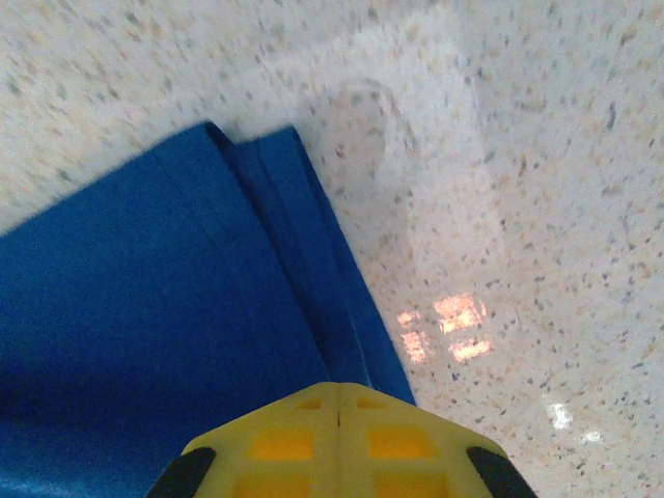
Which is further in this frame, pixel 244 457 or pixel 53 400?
pixel 53 400

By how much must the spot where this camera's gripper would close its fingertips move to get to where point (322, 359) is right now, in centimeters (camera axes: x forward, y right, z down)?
(6.1, -0.6, 0.6)

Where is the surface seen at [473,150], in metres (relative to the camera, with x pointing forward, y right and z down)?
(0.139, 0.048, -0.035)

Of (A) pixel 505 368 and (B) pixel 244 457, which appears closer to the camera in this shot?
(B) pixel 244 457

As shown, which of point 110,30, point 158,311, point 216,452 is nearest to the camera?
point 216,452

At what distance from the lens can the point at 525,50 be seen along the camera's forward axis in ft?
0.43

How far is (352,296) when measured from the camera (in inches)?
6.00

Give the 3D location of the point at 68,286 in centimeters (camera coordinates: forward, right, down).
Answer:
(15.0, -9.9, 1.3)

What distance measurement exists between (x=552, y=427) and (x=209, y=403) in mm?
142

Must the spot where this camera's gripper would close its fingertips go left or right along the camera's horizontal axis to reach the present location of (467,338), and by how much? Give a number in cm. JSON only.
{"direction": "right", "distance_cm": 5.1}

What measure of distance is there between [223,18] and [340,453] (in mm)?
131

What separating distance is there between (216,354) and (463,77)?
13.3 centimetres

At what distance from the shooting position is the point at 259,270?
0.485 ft

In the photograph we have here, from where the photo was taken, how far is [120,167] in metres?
0.14

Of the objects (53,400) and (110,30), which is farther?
(53,400)

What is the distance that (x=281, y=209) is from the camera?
14.3 cm

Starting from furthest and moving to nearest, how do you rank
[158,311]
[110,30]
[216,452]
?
[158,311]
[110,30]
[216,452]

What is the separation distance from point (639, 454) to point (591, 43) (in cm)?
16.6

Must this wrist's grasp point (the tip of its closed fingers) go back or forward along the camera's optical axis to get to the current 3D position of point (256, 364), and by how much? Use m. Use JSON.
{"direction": "forward", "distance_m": 0.063}

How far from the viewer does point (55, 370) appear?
0.16m

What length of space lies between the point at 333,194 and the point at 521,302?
82mm

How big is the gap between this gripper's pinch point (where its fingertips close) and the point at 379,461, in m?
0.03

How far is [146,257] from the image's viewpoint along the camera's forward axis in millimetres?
146

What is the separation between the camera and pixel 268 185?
0.462 ft

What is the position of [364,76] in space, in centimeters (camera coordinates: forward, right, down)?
(13.3, 1.0, -5.8)

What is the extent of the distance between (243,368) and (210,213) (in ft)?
0.20

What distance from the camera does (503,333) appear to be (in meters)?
0.16
